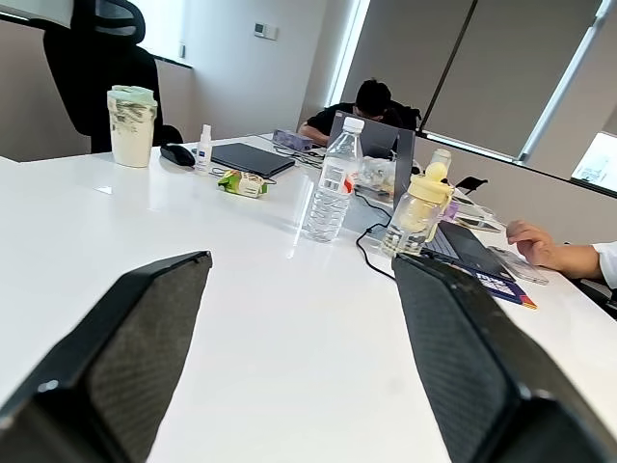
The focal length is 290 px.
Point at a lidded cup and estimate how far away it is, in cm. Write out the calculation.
Position in the image: (133, 124)
Edge pixels: (132, 87), (132, 166)
Size in the image = 166 − 87 = 79 px
Real size ≈ 17.4 cm
Distance from the camera = focal length × real size / size in the image = 290 × 17.4 / 79 = 63.9 cm
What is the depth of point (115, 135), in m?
0.672
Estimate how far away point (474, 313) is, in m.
0.061
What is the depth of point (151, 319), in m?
0.066
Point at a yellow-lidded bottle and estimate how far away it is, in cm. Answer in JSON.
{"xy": [416, 211], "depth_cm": 61.4}
